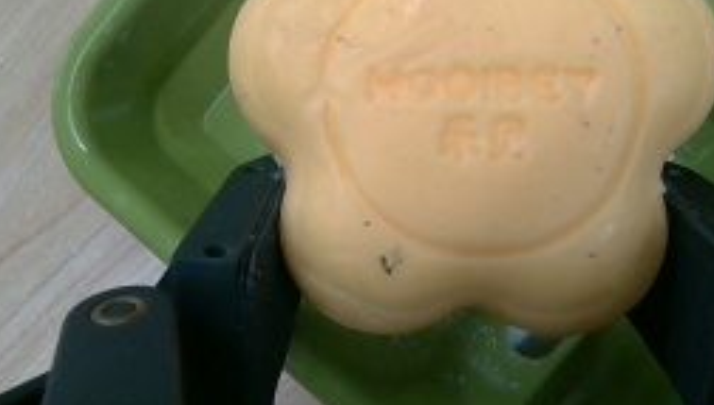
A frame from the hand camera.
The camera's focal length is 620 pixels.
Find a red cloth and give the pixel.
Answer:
Not in view
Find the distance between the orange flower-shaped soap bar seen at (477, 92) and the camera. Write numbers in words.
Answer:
Six centimetres
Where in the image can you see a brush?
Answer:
Not in the image
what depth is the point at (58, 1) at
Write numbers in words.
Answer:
Fifteen centimetres
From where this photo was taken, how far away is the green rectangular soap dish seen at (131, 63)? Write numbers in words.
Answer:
Eleven centimetres
